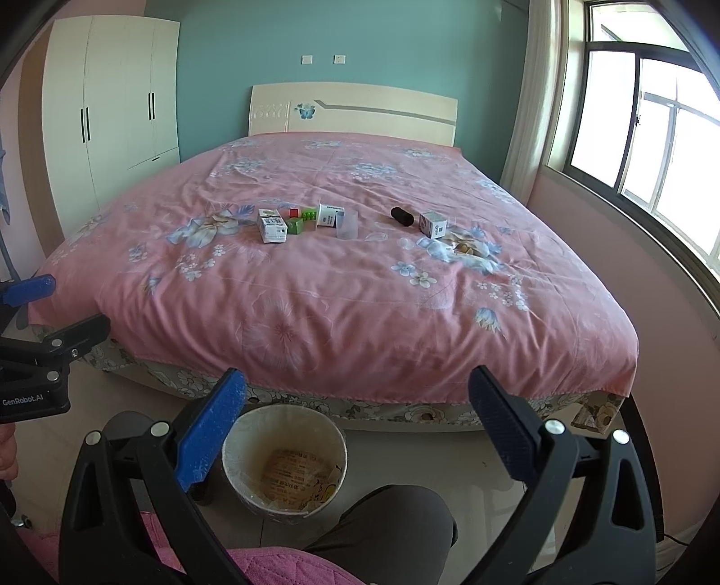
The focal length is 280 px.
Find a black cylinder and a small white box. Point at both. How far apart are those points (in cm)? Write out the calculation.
Black cylinder: at (402, 217), depth: about 67.0 cm
Small white box: at (433, 224), depth: about 60.8 cm
Offset in the image plane: about 7.1 cm
Depth offset = 67.0 - 60.8 = 6.2 cm
Straight-line distance = sqrt(offset in the image plane^2 + depth offset^2) = sqrt(7.1^2 + 6.2^2) = 9.4 cm
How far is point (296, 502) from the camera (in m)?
0.564
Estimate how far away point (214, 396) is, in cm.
8.5
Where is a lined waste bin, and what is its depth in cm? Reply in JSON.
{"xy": [285, 464], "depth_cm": 65.5}
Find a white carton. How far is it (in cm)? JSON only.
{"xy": [271, 226], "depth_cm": 53.6}
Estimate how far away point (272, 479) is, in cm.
61.1
